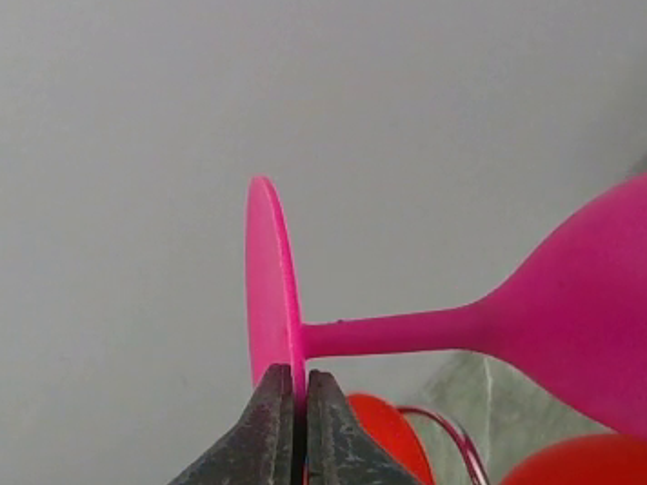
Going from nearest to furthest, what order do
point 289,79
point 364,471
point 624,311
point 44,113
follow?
point 364,471
point 624,311
point 44,113
point 289,79

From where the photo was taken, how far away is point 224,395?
0.573 metres

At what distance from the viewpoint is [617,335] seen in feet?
0.514

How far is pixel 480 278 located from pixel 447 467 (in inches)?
6.35

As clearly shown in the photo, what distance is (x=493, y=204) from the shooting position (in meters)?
0.540

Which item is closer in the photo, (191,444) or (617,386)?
(617,386)

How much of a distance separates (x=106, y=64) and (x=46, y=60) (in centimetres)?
3.1

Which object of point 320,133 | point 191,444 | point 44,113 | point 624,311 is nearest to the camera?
point 624,311

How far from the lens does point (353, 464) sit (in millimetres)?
92

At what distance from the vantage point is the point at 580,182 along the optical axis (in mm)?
556

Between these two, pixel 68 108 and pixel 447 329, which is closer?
pixel 447 329

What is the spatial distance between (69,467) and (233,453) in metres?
0.531

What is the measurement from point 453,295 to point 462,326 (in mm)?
427

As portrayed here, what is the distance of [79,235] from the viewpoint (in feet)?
1.462

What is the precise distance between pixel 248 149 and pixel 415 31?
0.406 ft

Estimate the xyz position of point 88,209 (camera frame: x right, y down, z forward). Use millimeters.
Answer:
(-145, -20, 438)

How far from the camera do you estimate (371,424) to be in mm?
190

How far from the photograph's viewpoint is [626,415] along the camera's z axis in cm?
16.5

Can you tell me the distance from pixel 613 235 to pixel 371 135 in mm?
317

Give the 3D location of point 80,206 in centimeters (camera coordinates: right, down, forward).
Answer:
(-14.8, -2.2, 43.4)

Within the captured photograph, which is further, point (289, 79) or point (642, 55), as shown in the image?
point (642, 55)

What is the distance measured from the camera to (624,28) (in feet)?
1.582

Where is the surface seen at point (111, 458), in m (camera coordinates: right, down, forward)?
(-0.176, 0.179, 0.575)
